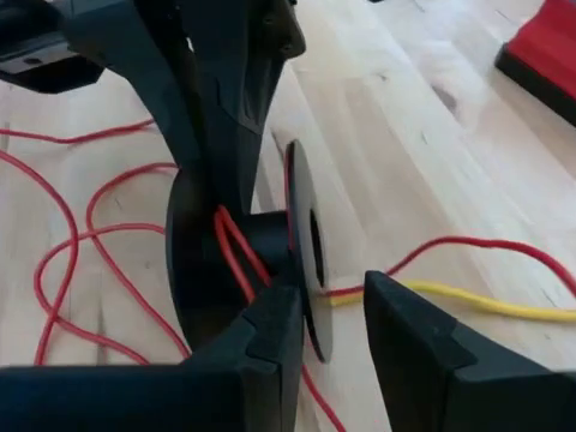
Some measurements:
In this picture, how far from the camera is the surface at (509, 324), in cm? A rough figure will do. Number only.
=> 15
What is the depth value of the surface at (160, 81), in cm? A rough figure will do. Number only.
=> 13
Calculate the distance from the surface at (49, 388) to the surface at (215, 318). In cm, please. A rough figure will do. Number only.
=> 8
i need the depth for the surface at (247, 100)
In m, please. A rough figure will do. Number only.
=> 0.14
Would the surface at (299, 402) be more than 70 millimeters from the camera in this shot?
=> Yes
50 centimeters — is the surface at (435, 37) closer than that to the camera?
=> Yes
